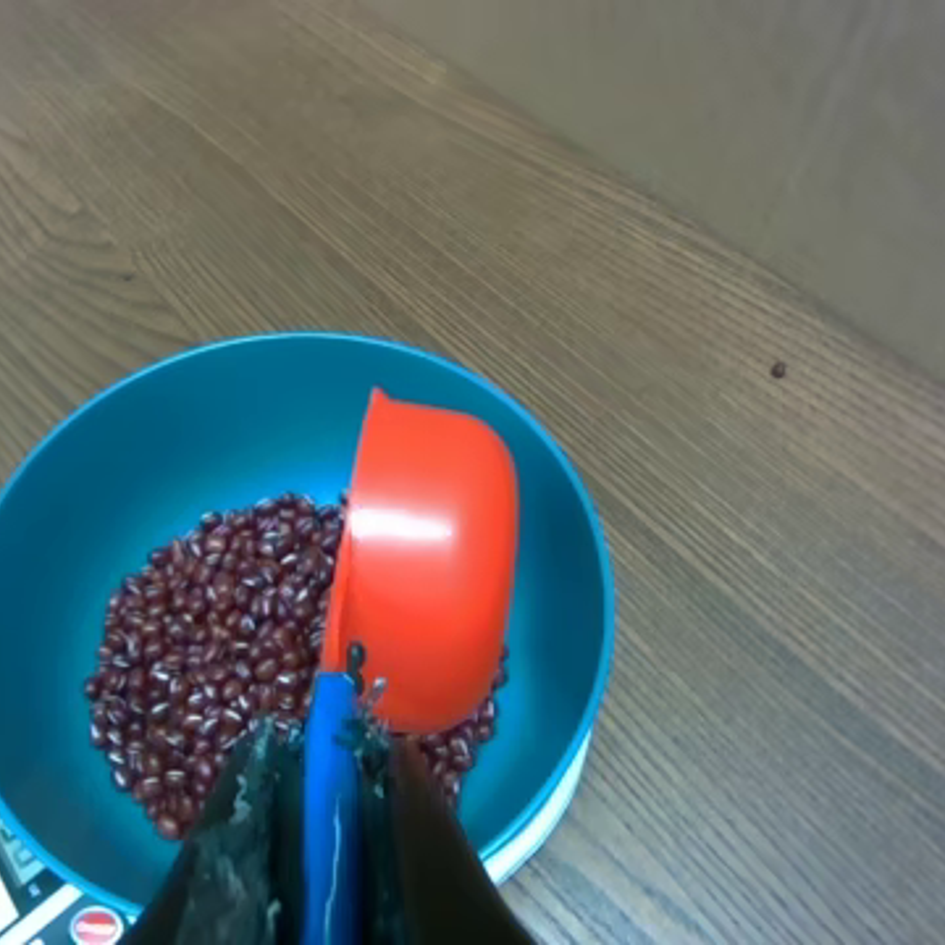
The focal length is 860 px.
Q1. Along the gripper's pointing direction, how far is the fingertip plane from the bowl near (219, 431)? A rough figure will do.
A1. around 192 mm

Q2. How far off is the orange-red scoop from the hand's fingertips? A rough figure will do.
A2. around 56 mm

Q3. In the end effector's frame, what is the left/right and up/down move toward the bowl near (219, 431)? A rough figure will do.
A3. left: 47 mm / down: 36 mm

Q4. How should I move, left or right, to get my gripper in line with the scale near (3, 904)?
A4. left

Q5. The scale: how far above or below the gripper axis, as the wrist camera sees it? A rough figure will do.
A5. down: 153 mm

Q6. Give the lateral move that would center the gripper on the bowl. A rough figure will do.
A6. left: 47 mm

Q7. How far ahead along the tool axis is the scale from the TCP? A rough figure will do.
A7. around 104 mm

